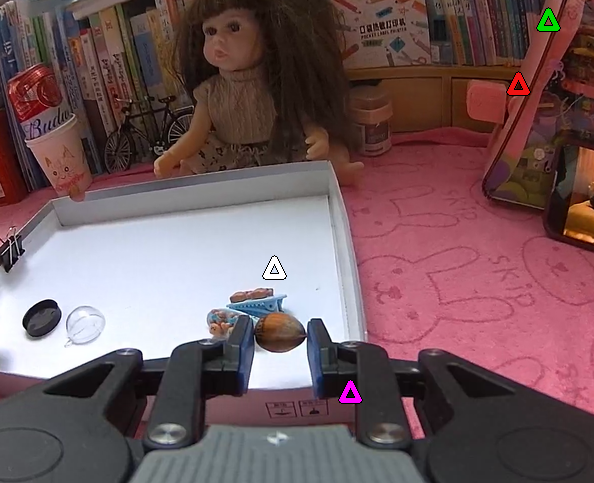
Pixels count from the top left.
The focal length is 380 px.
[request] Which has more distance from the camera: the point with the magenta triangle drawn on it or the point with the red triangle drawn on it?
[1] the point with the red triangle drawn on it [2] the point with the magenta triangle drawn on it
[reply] [1] the point with the red triangle drawn on it
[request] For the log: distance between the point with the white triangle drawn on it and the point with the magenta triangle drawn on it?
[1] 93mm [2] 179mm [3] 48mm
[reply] [2] 179mm
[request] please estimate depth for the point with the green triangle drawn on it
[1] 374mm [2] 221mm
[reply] [2] 221mm
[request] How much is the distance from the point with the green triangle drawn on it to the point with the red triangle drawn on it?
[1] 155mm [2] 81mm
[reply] [2] 81mm
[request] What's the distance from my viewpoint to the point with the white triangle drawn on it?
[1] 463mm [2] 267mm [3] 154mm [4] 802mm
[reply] [2] 267mm
